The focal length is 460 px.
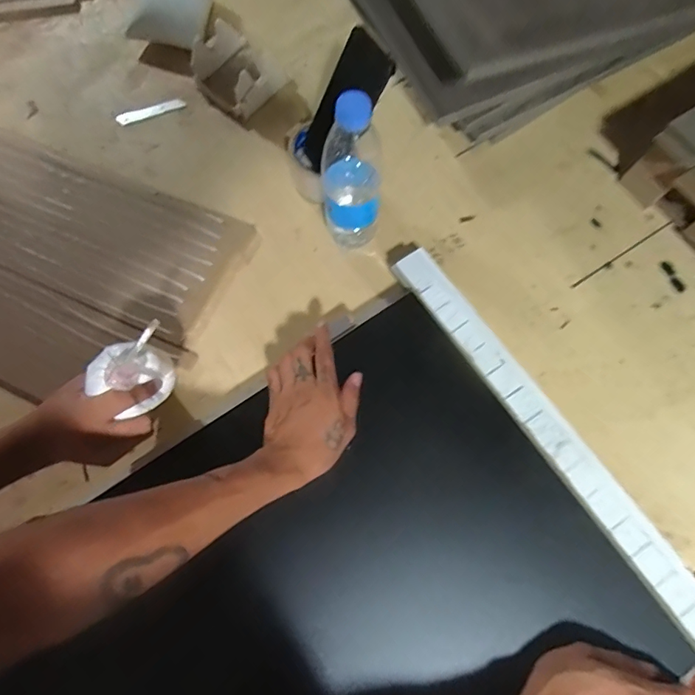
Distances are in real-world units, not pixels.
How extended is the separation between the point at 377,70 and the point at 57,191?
0.483 metres

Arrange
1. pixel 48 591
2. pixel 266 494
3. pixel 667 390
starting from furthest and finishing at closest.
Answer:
pixel 667 390, pixel 266 494, pixel 48 591

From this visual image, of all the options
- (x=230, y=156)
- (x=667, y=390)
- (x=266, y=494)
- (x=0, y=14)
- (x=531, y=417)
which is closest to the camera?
(x=266, y=494)

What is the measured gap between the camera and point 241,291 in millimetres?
589

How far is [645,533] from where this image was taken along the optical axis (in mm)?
440

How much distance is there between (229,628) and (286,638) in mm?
60

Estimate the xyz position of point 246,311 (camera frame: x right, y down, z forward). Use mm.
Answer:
(-129, -46, 584)

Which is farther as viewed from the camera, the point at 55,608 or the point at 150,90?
the point at 150,90

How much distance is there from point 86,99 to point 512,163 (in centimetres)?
64.6

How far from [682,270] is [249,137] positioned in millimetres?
606

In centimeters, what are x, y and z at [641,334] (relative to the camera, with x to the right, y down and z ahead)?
(35.2, -1.5, 54.8)

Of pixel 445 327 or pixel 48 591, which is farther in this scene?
pixel 445 327

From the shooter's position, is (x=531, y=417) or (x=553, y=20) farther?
(x=553, y=20)

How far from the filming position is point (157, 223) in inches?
24.07

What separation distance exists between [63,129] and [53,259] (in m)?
0.231

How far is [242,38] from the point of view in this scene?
2.221 feet

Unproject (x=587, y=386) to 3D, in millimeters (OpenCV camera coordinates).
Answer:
(280, 45, 534)

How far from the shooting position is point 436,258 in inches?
23.17

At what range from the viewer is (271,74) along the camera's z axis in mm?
653

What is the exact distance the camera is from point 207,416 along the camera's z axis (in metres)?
0.541

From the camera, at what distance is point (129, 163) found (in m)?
0.670

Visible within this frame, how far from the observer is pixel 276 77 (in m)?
0.660

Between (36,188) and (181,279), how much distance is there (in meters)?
0.289
